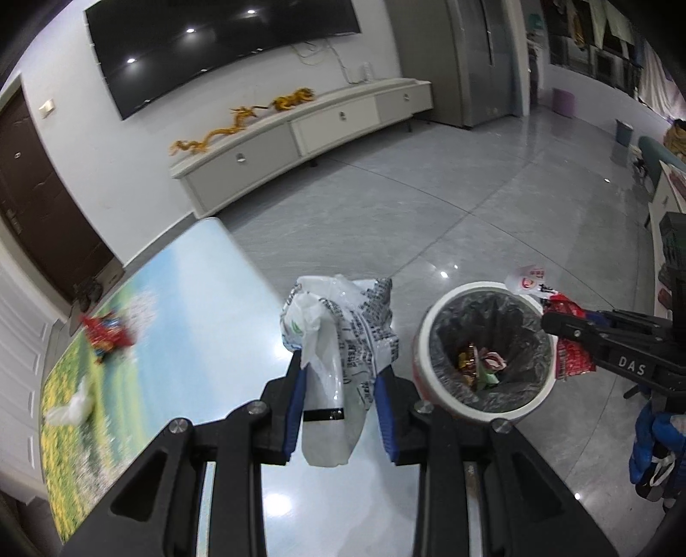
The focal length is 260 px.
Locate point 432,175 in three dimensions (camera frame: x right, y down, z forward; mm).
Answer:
(467, -573, 1178)

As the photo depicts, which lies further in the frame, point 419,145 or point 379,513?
point 419,145

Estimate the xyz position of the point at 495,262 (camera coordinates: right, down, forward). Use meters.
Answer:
(0.517, -0.087, 0.758)

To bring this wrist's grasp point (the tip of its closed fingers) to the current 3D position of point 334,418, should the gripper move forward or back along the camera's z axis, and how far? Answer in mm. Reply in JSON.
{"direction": "back", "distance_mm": 40}

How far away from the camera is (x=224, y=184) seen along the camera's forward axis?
1134 millimetres

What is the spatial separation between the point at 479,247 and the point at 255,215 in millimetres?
1051

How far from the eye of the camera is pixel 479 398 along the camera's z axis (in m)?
0.31

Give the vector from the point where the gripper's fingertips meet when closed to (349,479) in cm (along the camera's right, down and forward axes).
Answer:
(0.7, 8.4, 0.2)

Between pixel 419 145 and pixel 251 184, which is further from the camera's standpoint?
pixel 419 145

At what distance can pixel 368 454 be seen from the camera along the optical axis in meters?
0.14

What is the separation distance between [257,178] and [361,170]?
56.2cm

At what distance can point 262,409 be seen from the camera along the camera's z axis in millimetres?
74

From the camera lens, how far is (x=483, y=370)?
44.9 centimetres

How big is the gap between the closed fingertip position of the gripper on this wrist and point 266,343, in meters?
0.10

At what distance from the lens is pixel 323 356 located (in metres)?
0.10

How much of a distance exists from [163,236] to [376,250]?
1.28 m

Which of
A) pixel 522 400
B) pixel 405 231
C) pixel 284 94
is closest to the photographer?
pixel 522 400

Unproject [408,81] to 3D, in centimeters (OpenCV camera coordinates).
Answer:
(48.1, -145.0, 137.1)

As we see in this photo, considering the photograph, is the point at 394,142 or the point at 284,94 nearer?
the point at 284,94

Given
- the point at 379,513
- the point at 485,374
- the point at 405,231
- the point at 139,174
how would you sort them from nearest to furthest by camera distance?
the point at 379,513 < the point at 485,374 < the point at 405,231 < the point at 139,174

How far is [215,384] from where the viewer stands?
0.644 feet

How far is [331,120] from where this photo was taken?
126.3 centimetres

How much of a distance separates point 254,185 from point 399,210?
75.2 cm

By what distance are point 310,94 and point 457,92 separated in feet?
3.44

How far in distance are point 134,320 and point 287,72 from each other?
1622 mm

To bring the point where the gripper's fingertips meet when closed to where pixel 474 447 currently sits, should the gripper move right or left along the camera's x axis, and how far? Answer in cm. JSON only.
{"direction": "right", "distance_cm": 4.0}

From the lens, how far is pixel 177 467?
0.05m
